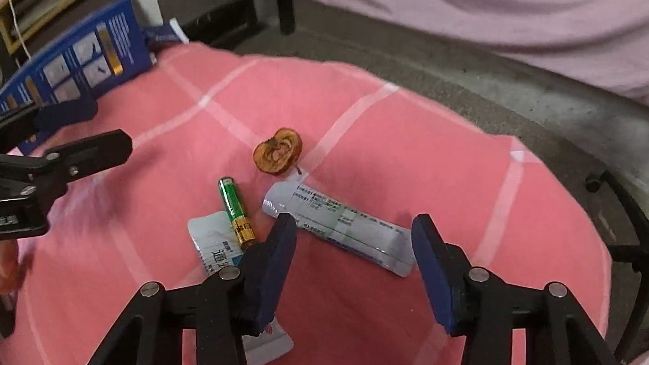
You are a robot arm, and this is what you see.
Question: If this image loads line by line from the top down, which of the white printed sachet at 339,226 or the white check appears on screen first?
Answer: The white check

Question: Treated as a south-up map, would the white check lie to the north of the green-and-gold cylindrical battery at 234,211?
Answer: No

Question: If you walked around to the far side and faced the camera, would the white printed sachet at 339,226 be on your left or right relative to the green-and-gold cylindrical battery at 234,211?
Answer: Left

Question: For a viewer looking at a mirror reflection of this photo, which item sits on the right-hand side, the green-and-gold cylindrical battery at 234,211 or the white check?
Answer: The green-and-gold cylindrical battery

